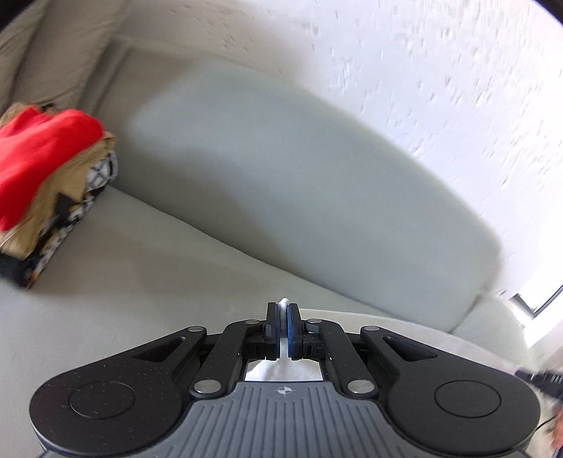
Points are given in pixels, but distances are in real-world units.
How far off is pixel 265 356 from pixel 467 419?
0.259 ft

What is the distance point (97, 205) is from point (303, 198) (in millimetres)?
320

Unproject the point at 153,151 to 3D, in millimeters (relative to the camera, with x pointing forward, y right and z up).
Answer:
(372, -220, 151)

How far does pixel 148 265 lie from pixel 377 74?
50.1 cm

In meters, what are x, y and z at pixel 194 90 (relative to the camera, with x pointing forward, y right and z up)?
(0.358, -0.152, 0.253)

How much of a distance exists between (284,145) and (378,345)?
35.7cm

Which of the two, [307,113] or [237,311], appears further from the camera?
[307,113]

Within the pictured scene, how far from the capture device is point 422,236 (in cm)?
41.6

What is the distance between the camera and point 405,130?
44.2 centimetres

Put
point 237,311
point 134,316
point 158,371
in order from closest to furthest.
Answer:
point 158,371, point 134,316, point 237,311

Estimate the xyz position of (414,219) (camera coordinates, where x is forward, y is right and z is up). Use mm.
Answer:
(410, 225, 40)

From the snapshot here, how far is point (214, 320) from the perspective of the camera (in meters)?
0.273

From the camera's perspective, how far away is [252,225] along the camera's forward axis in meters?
0.405

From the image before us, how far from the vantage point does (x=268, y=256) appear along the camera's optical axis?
1.368ft

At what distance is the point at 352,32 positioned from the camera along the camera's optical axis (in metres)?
0.355

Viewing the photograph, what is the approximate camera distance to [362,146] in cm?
38.7

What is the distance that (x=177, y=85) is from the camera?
1.162 ft

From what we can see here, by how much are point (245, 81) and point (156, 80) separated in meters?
0.164

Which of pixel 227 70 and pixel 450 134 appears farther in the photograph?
pixel 450 134

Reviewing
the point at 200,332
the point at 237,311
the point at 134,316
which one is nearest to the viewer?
the point at 200,332

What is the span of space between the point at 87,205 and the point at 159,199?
136mm

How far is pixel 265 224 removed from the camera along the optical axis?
15.96 inches
